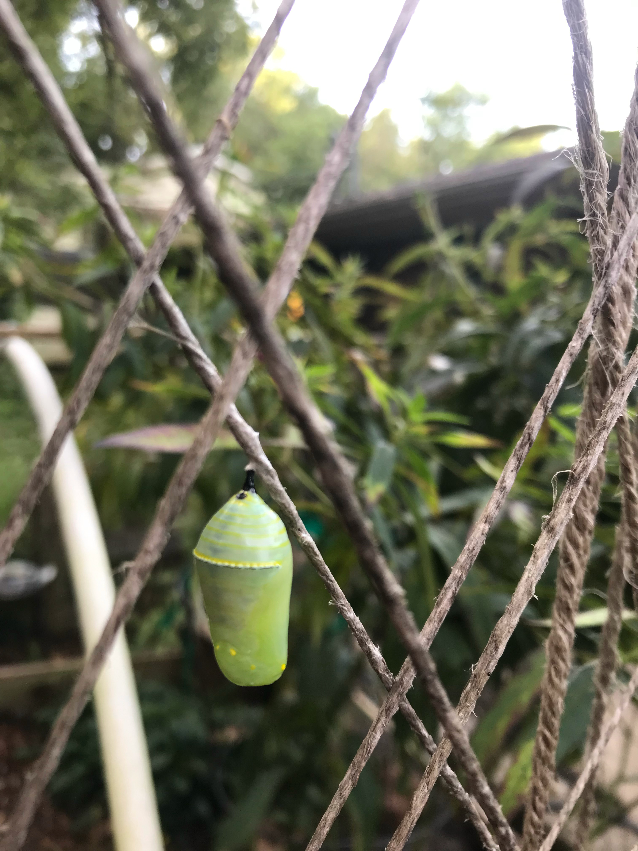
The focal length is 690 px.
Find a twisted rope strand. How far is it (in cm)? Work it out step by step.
Pixel: (300, 393)
Edges: (110, 0), (503, 846)
Size in pixels = √((503 − 110)² + (846 − 0)²) = 933 px
Actual size ≈ 9.9 cm
Depth = focal length × actual size / size in pixels = 690 × 9.9 / 933 = 7.3 cm
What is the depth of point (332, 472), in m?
0.074
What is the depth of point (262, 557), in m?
0.109
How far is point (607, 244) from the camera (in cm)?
10.6
